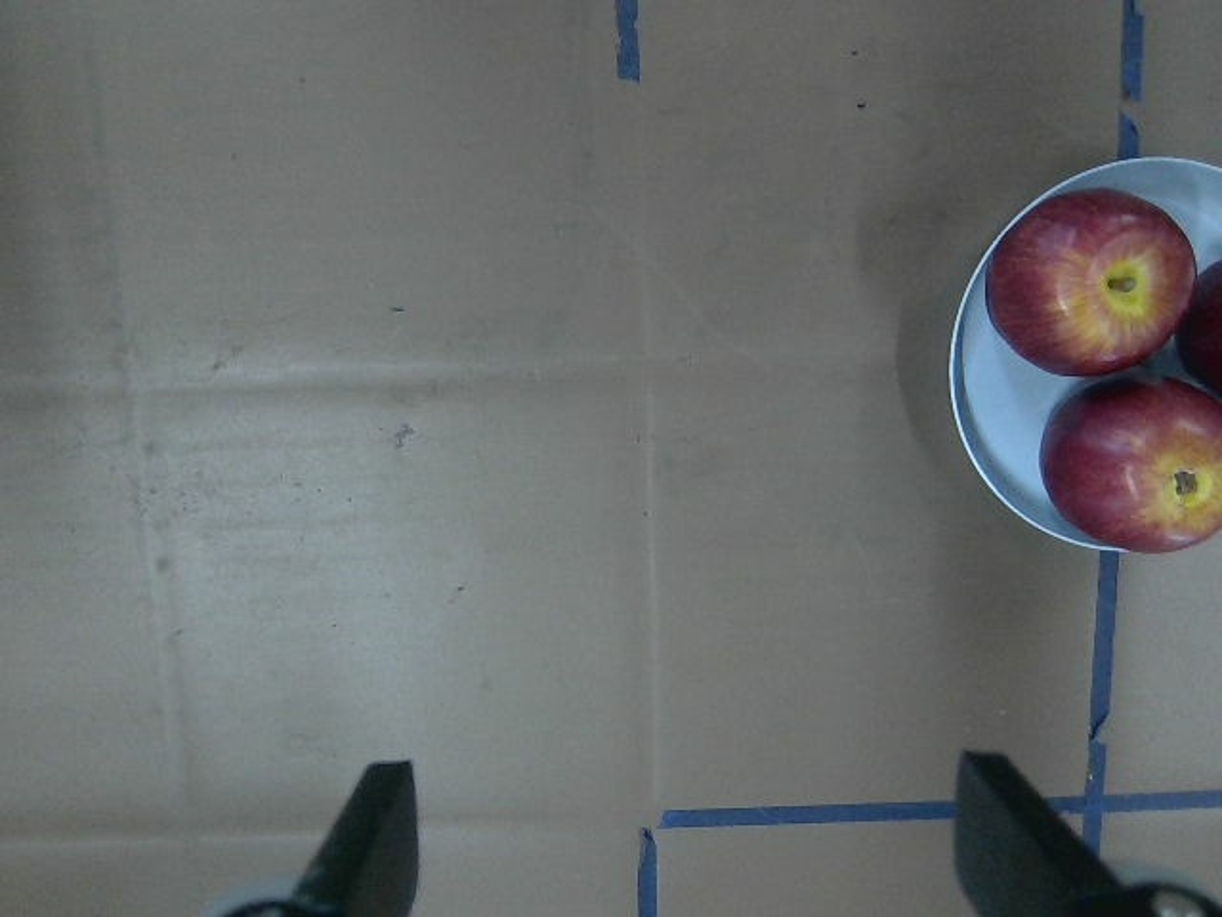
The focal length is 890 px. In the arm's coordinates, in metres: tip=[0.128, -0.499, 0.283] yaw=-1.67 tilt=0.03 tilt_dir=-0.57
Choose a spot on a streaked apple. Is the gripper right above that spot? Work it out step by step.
Streaked apple: at (1089, 281)
Going straight down, the gripper lands at: (638, 532)
Gap right in the picture ≈ 0.180 m
Gap up in the picture ≈ 0.108 m
Picture right, in the arm's axes = (cos(yaw), sin(yaw)) = (cos(-1.67), sin(-1.67)) = (-0.099, -0.995)
Picture up, in the arm's axes = (-sin(yaw), cos(yaw)) = (0.995, -0.099)
Move = gap right × picture right + gap up × picture up = 0.180 × (-0.099, -0.995) + 0.108 × (0.995, -0.099) = (0.090, -0.190) m
Target = tip + move = (0.128, -0.499) + (0.090, -0.190) = (0.218, -0.689) m
Length of the move = √(0.090² + (-0.190)²) = 0.210 m
Lined up (within 0.02 m)? 0.210 ≥ 0.02, so no
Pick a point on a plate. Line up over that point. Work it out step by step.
Plate: at (1003, 400)
Going straight down, the gripper lands at: (638, 532)
Gap right in the picture ≈ 0.174 m
Gap up in the picture ≈ 0.061 m
Picture right, in the arm's axes = (cos(yaw), sin(yaw)) = (cos(-1.67), sin(-1.67)) = (-0.099, -0.995)
Picture up, in the arm's axes = (-sin(yaw), cos(yaw)) = (0.995, -0.099)
Move = gap right × picture right + gap up × picture up = 0.174 × (-0.099, -0.995) + 0.061 × (0.995, -0.099) = (0.043, -0.179) m
Target = tip + move = (0.128, -0.499) + (0.043, -0.179) = (0.171, -0.678) m
Length of the move = √(0.043² + (-0.179)²) = 0.184 m
Already lined up (within 0.02 m)? 0.184 ≥ 0.02, so no
